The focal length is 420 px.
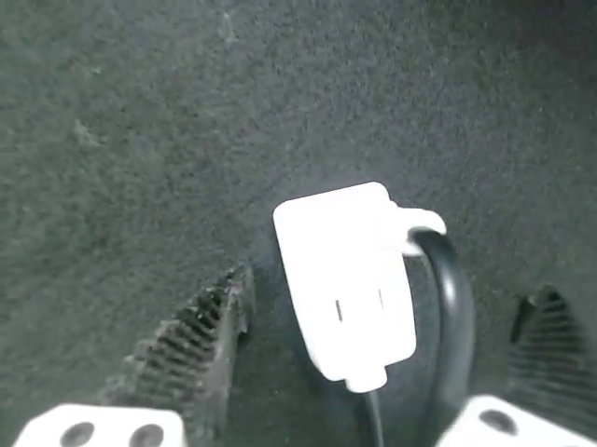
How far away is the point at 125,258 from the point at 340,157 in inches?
2.95

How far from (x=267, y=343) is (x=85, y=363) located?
5.3cm

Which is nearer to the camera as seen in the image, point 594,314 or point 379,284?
point 379,284

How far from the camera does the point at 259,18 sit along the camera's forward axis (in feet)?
0.454

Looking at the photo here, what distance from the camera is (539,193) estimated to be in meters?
0.156

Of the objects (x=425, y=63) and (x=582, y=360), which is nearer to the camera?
(x=582, y=360)

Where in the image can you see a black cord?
[450, 298]

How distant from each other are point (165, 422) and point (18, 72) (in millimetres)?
109

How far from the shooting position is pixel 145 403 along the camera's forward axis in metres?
0.081

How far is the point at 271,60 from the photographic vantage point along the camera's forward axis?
0.455 feet

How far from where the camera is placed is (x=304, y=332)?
132 mm

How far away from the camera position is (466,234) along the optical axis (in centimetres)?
14.9

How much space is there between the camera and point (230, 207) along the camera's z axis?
5.27 inches

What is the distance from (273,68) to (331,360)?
9.5 centimetres

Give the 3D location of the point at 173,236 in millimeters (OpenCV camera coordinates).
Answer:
(-37, 6, 130)

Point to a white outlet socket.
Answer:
[345, 280]

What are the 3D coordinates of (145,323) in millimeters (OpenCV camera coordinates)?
(-44, 32, 127)

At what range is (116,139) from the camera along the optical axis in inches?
5.04

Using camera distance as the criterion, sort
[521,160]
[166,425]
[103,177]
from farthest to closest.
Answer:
[521,160] > [103,177] > [166,425]
